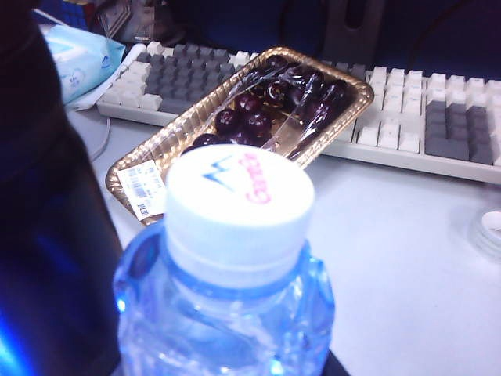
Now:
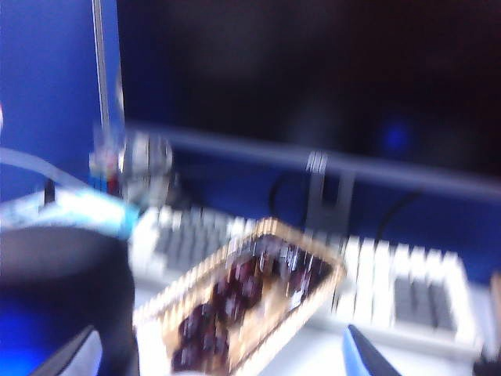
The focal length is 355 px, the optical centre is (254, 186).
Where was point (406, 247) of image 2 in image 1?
[443, 74]
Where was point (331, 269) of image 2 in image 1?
[353, 99]
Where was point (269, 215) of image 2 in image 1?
[278, 49]
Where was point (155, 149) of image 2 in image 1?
out of view
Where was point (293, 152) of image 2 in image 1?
out of view
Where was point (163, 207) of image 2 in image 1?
[152, 43]
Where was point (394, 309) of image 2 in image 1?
[424, 135]
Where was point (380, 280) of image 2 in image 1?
[409, 107]
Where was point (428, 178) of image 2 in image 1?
out of view
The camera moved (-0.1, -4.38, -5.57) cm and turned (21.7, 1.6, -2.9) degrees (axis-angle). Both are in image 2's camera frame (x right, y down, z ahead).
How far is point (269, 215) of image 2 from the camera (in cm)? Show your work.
In image 1: (278, 49)
Lens distortion: small
Without the rotation = (278, 49) rotated by (-21.7, -1.6, 2.9) degrees = (270, 191)
Shift in y = 191 - 215 = -24 px
Pixels from centre = 191 - 186 = 5 px
Depth = (focal length · move down - pixels from centre · move ahead) / shift = (355 · (-4.38) - 5 · (-5.57)) / (-24) = (-1554.9 - (-27.85)) / (-24) = -1527.05 / (-24) = 63.6 cm
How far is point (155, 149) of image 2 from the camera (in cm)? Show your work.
In image 1: out of view, so can't triangulate
Depth ≈ 60.9 cm
